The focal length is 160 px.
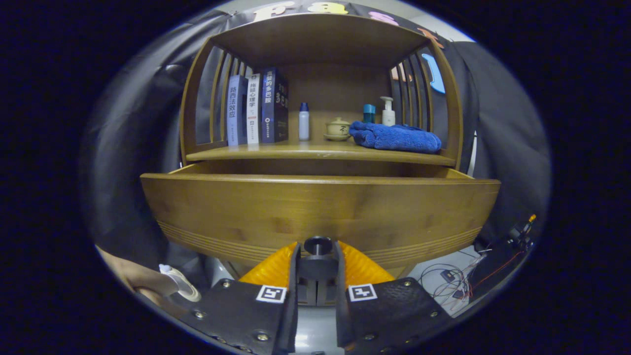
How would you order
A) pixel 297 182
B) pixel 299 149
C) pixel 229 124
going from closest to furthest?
pixel 297 182, pixel 299 149, pixel 229 124

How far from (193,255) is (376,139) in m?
0.867

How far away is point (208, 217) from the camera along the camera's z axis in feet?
0.480

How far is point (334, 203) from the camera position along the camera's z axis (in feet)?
0.455

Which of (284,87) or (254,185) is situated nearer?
(254,185)

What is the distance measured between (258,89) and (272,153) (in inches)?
11.83

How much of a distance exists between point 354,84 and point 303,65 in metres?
0.219

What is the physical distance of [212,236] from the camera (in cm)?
15.3

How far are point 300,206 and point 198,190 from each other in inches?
4.49

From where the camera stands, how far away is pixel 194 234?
6.12 inches

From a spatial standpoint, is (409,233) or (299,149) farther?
(299,149)

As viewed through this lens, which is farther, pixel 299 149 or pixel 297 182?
pixel 299 149

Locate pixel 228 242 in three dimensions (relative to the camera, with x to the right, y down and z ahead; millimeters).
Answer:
(-105, 77, 154)

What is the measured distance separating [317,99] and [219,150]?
408 millimetres

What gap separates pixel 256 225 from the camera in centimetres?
14.6

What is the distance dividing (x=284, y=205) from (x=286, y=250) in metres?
0.046

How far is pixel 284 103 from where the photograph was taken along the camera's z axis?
0.466 m

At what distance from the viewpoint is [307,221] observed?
0.472 ft

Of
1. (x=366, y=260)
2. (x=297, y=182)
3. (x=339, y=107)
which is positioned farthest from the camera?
(x=339, y=107)

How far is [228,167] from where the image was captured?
33.7cm

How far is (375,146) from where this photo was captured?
283 millimetres

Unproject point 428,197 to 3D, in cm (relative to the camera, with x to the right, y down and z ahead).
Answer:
(11.1, 1.5, 13.6)

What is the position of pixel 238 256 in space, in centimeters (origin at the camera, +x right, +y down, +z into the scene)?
(-9.6, 9.9, 15.7)
